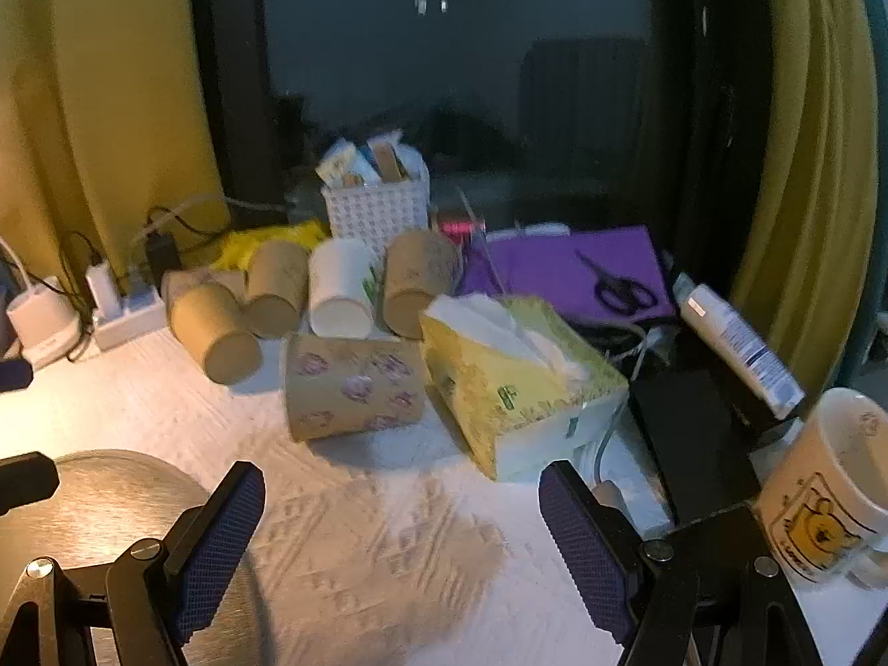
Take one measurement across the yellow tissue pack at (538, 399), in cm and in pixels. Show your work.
Real size ≈ 12.3 cm
Endpoints: (484, 295), (572, 462)
Apparent size = √((572 − 484)² + (462 − 295)²) = 189 px
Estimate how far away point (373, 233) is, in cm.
39.7
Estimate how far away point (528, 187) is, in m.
0.680
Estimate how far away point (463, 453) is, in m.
0.257
